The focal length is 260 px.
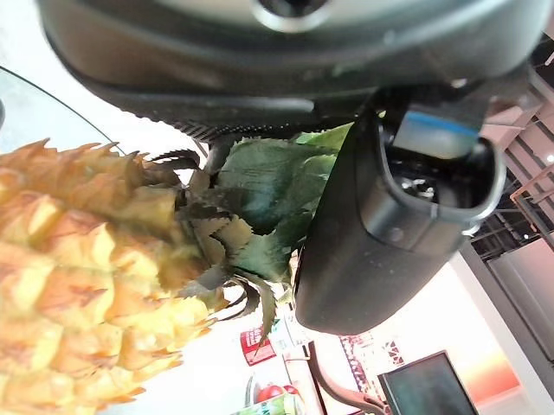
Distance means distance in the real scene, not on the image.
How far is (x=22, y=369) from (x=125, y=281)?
0.125ft

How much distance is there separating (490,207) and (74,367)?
0.401 ft

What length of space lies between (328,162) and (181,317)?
7.6 centimetres

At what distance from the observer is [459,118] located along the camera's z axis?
0.171 feet

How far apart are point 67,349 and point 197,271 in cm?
4.5

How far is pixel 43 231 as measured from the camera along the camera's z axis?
0.247 ft

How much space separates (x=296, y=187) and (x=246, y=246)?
27 mm

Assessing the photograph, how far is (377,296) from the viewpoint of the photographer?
6.8 cm

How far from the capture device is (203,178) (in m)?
0.092

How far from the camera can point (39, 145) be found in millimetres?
92

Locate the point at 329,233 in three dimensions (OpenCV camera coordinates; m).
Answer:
(0.010, 0.004, 0.066)

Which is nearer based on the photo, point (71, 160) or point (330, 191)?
point (330, 191)

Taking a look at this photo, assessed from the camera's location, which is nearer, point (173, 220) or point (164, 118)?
point (164, 118)

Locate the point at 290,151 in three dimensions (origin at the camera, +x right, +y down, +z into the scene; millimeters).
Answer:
(0, -22, 86)

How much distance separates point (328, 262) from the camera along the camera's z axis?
0.224 feet

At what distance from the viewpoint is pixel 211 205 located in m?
0.091

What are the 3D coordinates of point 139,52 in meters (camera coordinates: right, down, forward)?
(-0.025, -0.028, 0.044)

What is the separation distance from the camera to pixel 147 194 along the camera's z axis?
0.090 meters

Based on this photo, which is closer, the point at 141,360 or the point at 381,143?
the point at 381,143

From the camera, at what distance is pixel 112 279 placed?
0.084 meters
